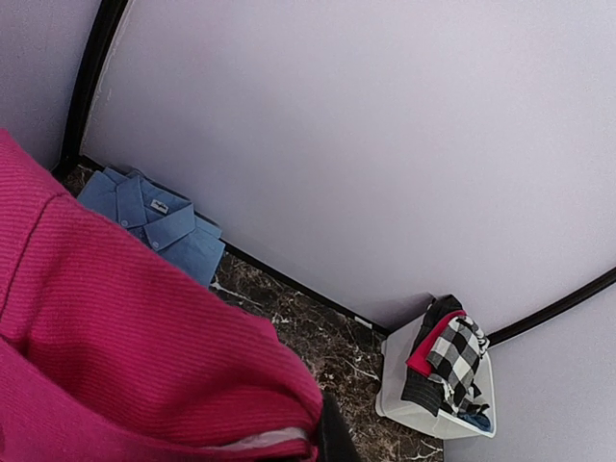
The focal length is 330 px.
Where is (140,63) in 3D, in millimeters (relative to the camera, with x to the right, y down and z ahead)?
(-252, -266, 432)

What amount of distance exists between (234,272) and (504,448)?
0.86 meters

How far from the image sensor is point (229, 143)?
0.53m

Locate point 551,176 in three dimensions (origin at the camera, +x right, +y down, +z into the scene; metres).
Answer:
(0.469, -0.104, 0.487)

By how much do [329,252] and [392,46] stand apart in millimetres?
421

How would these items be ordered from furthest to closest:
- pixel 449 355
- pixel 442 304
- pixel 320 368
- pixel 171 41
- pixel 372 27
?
pixel 442 304
pixel 320 368
pixel 449 355
pixel 171 41
pixel 372 27

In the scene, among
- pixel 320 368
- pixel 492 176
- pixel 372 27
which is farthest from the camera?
pixel 320 368

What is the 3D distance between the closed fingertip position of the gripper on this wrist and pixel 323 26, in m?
0.44

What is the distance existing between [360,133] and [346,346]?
486 millimetres

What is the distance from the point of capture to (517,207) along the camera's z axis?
547 millimetres

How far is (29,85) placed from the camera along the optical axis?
0.30m

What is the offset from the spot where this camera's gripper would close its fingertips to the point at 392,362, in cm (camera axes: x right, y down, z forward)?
(22.1, 26.0, 64.3)

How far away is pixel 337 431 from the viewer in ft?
0.23

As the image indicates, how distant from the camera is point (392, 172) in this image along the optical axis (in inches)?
21.07

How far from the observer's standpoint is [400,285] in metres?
0.74

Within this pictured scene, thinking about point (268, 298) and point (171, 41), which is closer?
point (171, 41)

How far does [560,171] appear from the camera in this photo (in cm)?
47.5

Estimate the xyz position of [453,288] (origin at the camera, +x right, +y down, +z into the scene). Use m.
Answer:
(0.372, 0.135, 0.731)

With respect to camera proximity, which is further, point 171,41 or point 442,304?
point 442,304

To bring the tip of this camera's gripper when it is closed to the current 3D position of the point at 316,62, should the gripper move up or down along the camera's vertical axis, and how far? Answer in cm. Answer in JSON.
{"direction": "up", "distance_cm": 29.2}

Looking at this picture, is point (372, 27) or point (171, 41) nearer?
point (372, 27)

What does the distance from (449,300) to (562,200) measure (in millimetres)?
350

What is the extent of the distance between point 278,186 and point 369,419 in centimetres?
54.4

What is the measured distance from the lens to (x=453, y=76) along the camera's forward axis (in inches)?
15.92

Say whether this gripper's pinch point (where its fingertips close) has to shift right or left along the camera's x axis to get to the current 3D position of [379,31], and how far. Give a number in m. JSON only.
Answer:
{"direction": "right", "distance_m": 0.105}

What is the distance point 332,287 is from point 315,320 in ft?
0.30

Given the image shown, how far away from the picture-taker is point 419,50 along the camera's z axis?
388 millimetres
